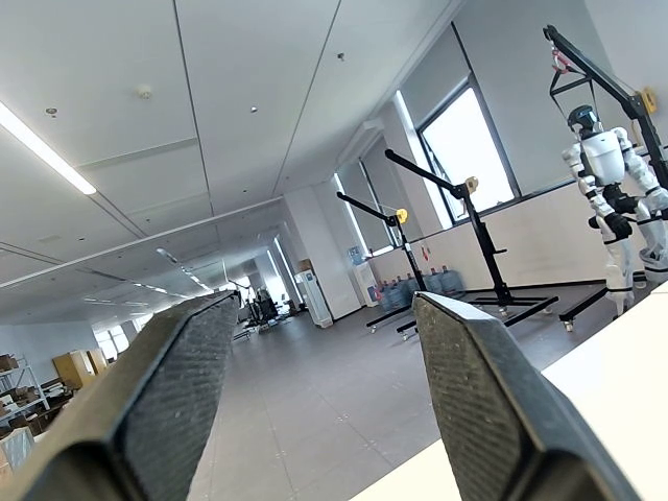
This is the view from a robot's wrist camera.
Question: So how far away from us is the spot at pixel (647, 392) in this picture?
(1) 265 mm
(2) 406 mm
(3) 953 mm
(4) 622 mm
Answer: 2

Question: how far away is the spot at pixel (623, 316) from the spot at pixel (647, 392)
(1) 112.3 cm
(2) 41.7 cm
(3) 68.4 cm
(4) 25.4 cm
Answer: 4

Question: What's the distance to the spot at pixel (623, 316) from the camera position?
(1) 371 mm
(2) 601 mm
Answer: 2

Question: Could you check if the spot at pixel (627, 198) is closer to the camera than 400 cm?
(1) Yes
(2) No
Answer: 1

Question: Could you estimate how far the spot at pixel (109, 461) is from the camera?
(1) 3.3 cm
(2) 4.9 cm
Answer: 2

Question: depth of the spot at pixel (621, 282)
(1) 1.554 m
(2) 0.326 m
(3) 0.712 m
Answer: 1

